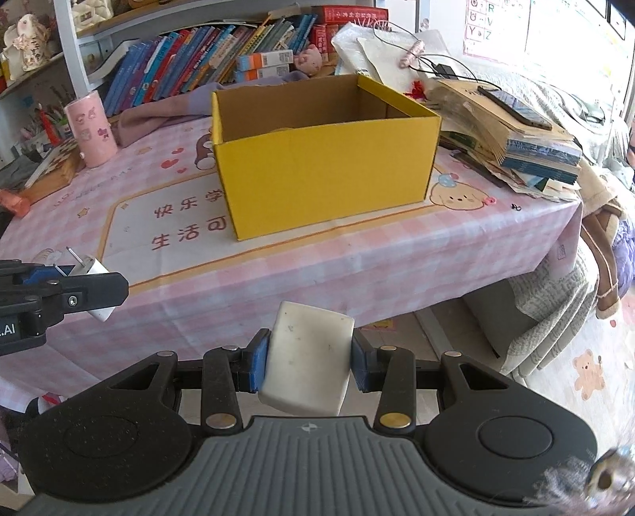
| distance from the pink checked tablecloth near (x=357, y=262) to point (x=167, y=270) | 7.9 inches |
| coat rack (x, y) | no coat rack in this image |
| open yellow cardboard box pixel | (x=326, y=159) |
| distance camera to the white rounded block | 4.8 inches |
